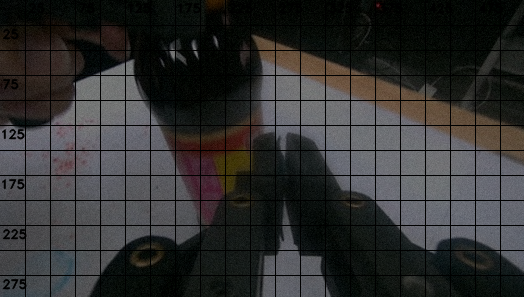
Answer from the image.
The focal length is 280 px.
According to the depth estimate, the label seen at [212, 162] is 148 millimetres from the camera.
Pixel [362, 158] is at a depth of 306 millimetres.
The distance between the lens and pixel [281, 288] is 212 millimetres.
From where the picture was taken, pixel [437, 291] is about 45 millimetres away.
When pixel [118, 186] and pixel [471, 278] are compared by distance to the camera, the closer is pixel [471, 278].
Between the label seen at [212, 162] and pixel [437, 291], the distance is 117 millimetres.
